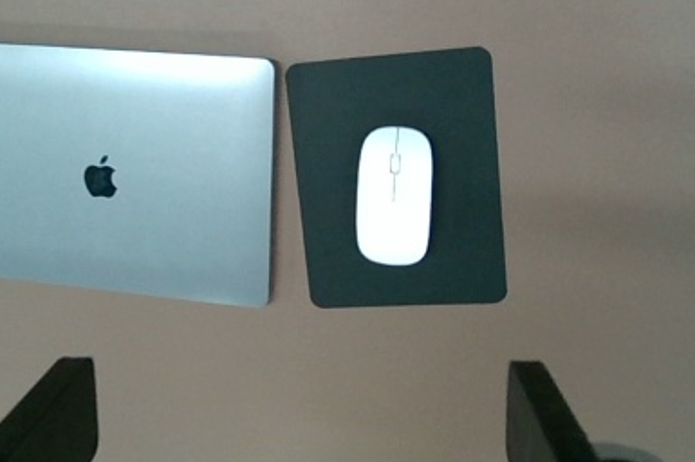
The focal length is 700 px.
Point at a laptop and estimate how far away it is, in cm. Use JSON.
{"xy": [105, 168], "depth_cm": 59.7}
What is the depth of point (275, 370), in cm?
61.4
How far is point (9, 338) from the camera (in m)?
0.650
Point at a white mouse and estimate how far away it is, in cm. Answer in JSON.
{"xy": [394, 192], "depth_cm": 54.9}
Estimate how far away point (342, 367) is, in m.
0.604
